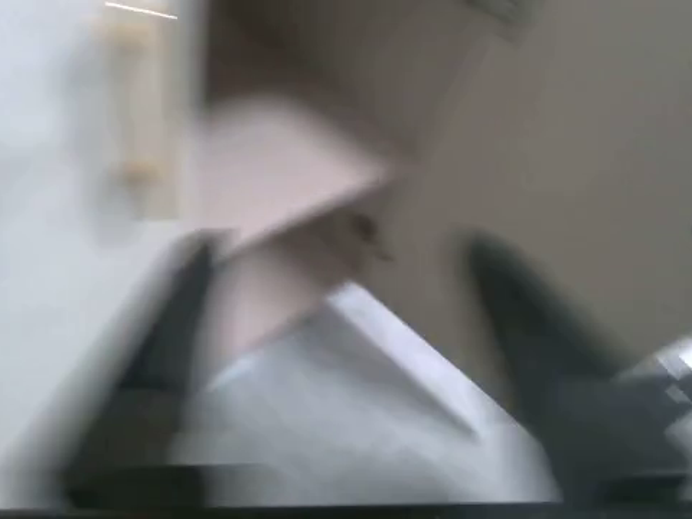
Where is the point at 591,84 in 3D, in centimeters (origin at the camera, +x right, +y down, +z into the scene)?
(24.6, -17.6, 49.3)

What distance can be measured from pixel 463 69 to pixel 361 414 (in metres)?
0.566

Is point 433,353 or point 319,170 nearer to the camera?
point 319,170

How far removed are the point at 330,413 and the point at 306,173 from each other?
414 millimetres

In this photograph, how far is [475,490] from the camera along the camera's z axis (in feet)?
2.657

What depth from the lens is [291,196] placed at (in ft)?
1.971

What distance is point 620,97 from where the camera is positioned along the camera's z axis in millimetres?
477

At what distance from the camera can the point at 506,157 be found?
1.933 ft

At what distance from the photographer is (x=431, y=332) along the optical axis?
32.02 inches

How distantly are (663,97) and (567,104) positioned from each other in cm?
8.7

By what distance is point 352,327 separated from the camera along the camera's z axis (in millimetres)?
901

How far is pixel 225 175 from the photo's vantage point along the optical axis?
1.914 feet

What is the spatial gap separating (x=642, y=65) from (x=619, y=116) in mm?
48

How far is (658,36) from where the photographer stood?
0.440m

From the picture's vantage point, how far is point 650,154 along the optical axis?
479mm

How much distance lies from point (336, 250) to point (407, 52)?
0.394 metres

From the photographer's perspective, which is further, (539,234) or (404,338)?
(404,338)

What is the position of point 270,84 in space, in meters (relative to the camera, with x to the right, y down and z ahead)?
(-0.117, -0.269, 0.717)

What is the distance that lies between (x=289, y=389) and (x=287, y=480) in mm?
143

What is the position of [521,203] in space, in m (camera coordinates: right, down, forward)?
(0.213, -0.068, 0.593)

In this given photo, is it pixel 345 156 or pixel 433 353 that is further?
pixel 433 353
